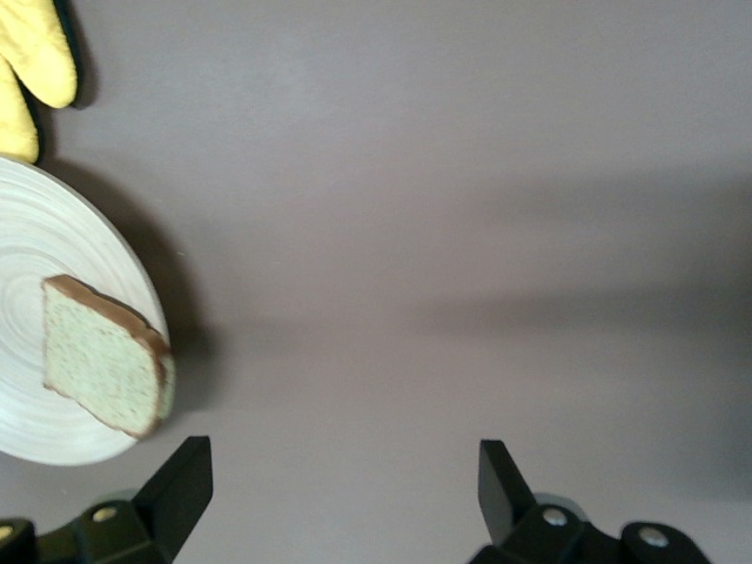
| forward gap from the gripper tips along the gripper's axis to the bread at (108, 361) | 8.6 inches |
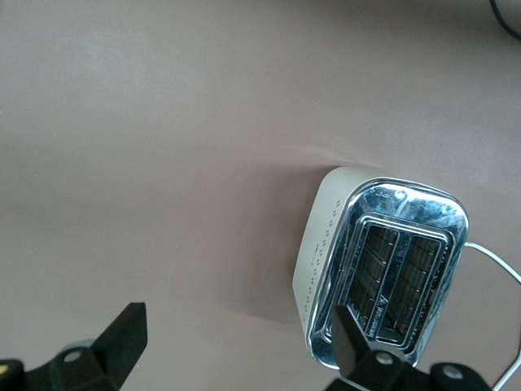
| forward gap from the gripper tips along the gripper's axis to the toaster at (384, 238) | 8.5 inches |
